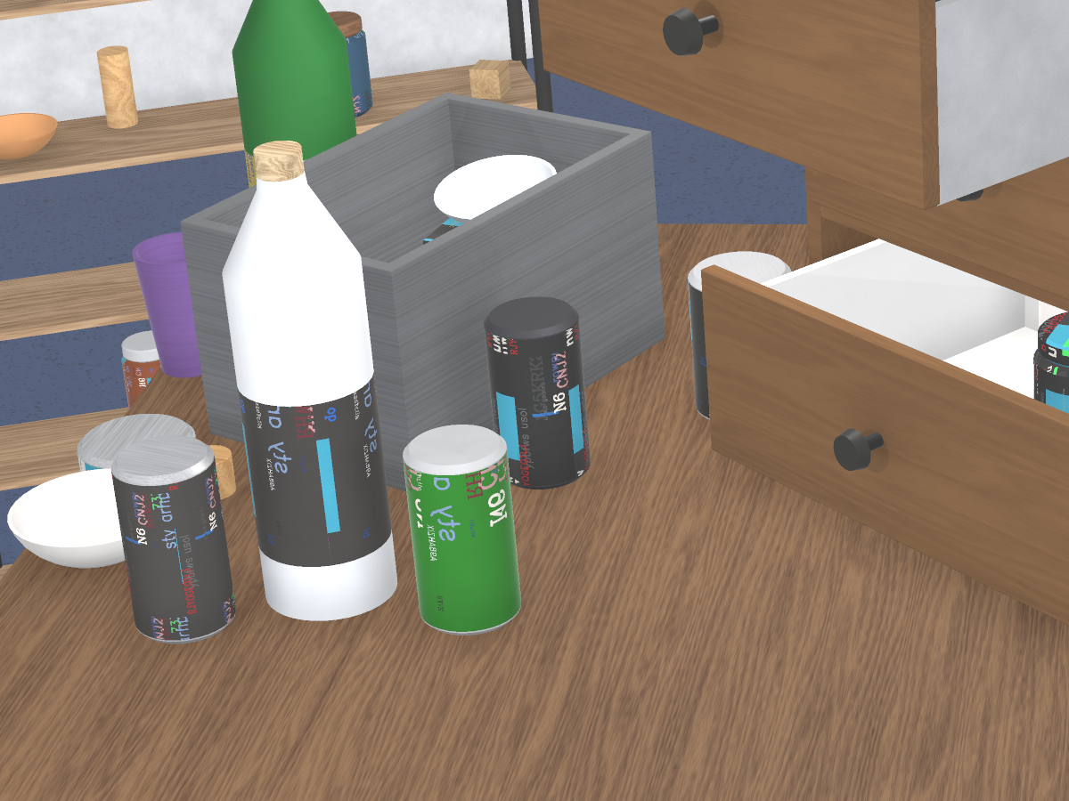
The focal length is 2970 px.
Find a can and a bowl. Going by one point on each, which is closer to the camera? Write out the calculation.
Can: at (462, 529), depth ≈ 186.3 cm
Bowl: at (488, 184), depth ≈ 226.0 cm
Compare the depths: 186.3 < 226.0
Closer: can
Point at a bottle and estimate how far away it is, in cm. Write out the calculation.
Position in the image: (307, 400)
Opposite edges: (277, 140), (332, 620)
Size in pixels = √((332 - 277)² + (620 - 140)²) = 483 px
Real size ≈ 31.8 cm
Distance = focal length × real size / size in pixels = 2970 × 31.8 / 483 = 195.5 cm
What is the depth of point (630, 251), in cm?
223.3
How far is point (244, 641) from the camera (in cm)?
191.6
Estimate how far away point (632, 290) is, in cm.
224.6
